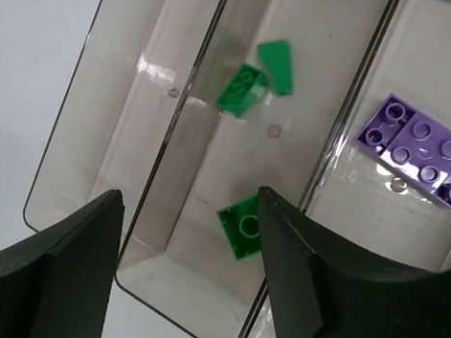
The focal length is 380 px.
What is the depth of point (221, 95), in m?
0.245
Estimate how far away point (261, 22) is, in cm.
25.0
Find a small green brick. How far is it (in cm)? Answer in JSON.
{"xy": [240, 216], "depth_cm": 22.6}
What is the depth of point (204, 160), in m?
0.260
